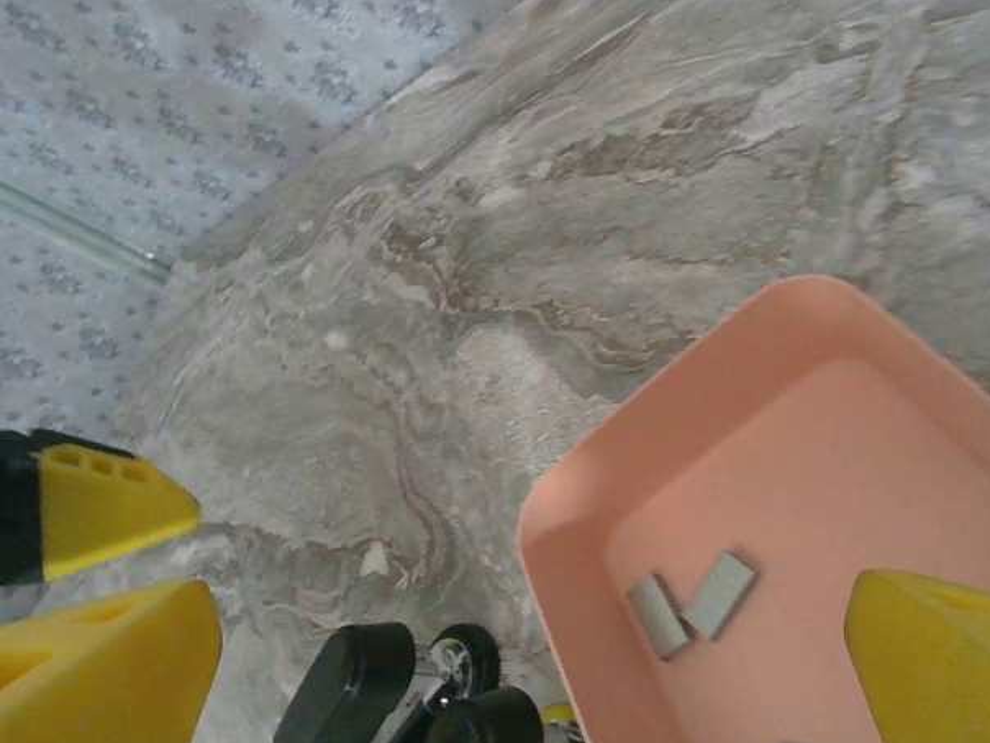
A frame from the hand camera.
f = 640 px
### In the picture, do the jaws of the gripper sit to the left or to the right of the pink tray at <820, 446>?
left

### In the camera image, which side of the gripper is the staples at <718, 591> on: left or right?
right

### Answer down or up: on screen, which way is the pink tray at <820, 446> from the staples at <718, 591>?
up

